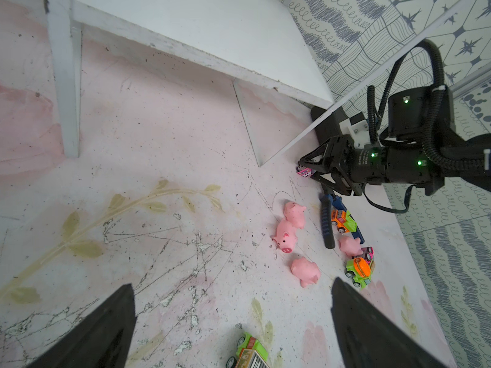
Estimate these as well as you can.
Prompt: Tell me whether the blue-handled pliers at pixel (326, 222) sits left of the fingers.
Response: No

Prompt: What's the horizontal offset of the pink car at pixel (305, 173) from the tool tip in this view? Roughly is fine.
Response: That's 0.15 m to the right.

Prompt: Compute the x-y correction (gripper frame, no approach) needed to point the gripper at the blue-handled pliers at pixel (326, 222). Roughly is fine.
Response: Shift 0.18 m to the right and 0.17 m down.

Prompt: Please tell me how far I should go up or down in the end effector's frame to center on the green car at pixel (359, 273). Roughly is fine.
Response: The up/down offset of the green car at pixel (359, 273) from the tool axis, in gripper coordinates, is 0.23 m down.

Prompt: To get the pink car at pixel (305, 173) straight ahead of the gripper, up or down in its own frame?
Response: For pointing at the pink car at pixel (305, 173), the required vertical shift in gripper coordinates is down.

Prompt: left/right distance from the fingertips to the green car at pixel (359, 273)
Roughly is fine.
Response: From here, 0.23 m to the right.

